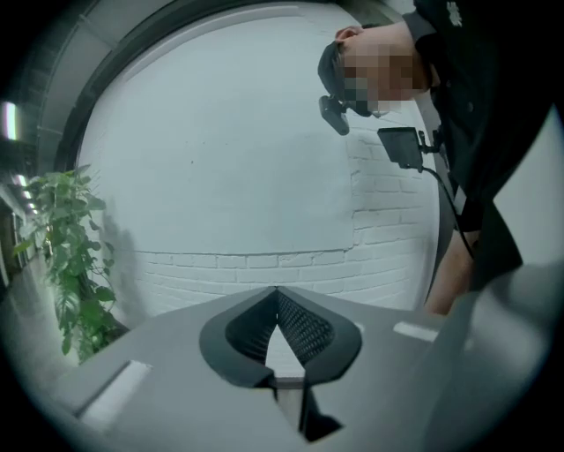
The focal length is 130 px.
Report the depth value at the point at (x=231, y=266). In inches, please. The point at (x=231, y=266) sits about 18.4 inches away.
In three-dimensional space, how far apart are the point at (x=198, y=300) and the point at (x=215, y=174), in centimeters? The distance is about 54.8 centimeters.
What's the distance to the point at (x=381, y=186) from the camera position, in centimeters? About 40.6 centimeters from the camera.
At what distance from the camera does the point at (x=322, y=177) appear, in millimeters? Maybe 412 millimeters.
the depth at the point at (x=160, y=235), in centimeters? Close to 47.2 centimeters.
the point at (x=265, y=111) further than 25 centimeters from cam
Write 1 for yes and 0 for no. 1
